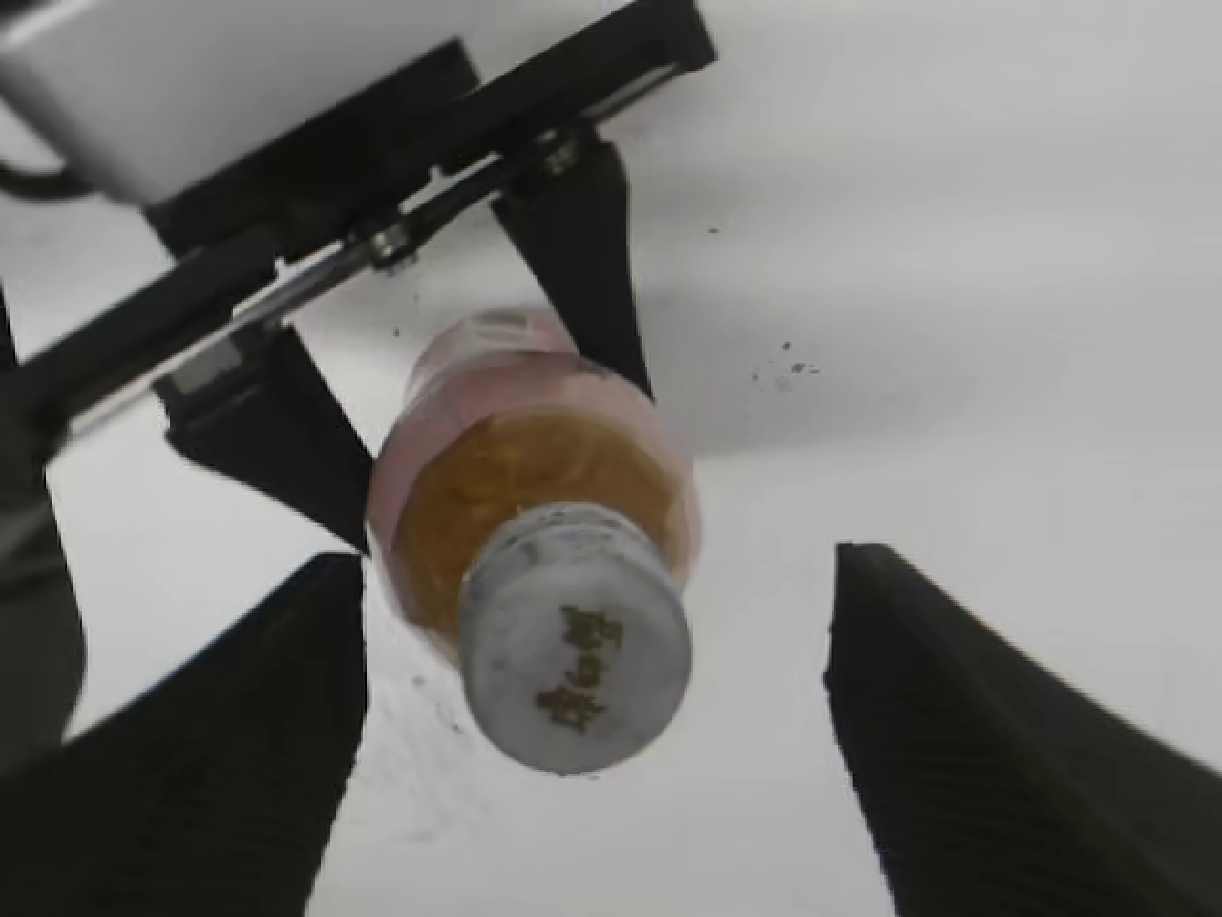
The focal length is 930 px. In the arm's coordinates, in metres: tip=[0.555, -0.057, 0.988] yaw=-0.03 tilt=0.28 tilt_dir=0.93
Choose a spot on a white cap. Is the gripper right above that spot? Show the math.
White cap: at (575, 652)
Where the gripper would land: (607, 619)
Gap right in the image ≈ -0.004 m
Gap up in the image ≈ -0.004 m
Image right, in the arm's axes = (cos(yaw), sin(yaw)) = (cos(-0.03), sin(-0.03)) = (1.000, -0.030)
Image up, in the arm's axes = (-sin(yaw), cos(yaw)) = (0.030, 1.000)
Move = gap right × image right + gap up × image up = -0.004 × (1.000, -0.030) + (-0.004) × (0.030, 1.000) = (-0.004, -0.004) m
Goal = tip + move = (0.555, -0.057) + (-0.004, -0.004) = (0.551, -0.061) m
Length of the move = √((-0.004)² + (-0.004)²) = 0.006 m
Lined up (within 0.02 m)? 0.006 < 0.02, so yes
